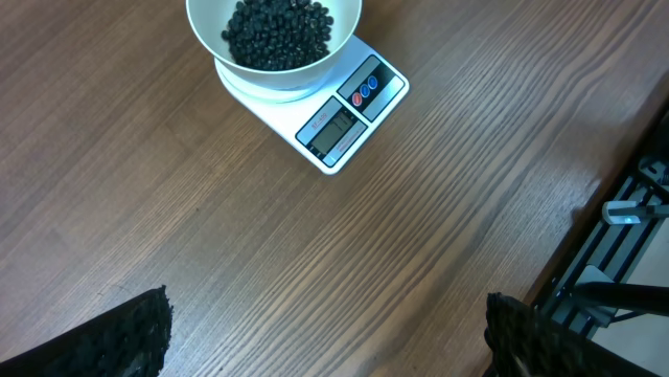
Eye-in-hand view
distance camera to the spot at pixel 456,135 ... 40.8 cm
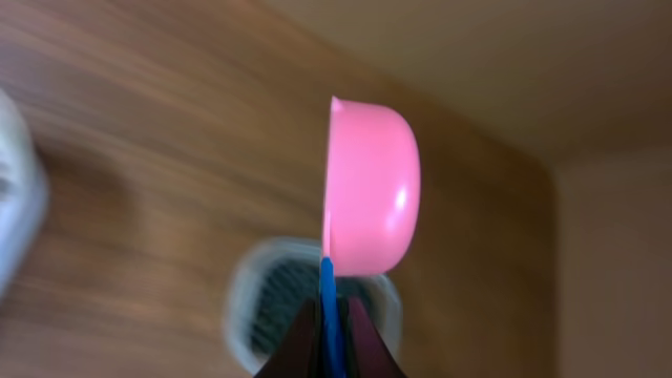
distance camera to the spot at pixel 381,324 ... 35.1 cm
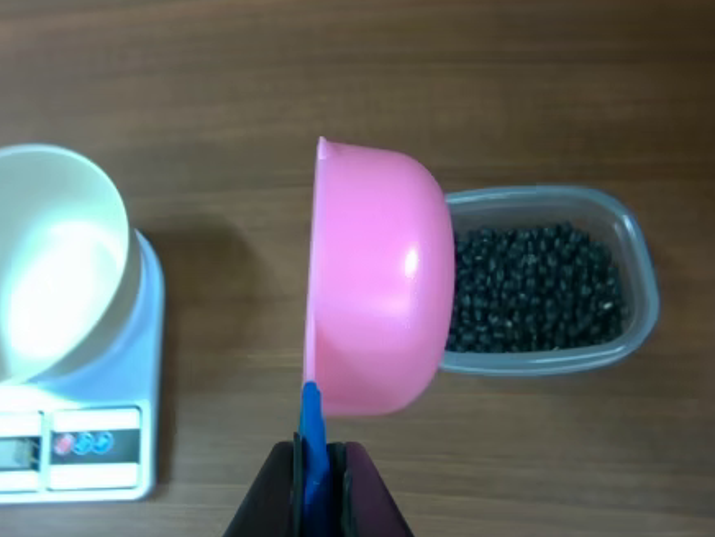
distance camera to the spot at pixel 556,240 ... 37.6 cm
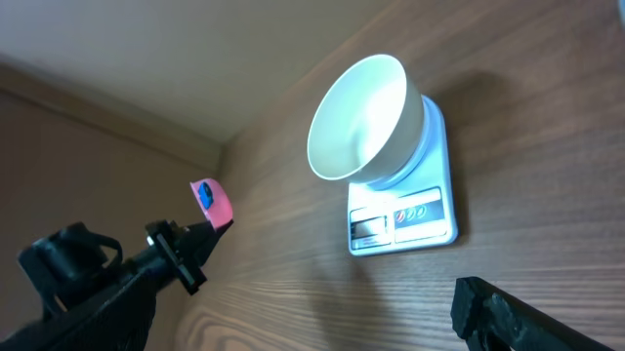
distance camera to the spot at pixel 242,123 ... 102.0 cm
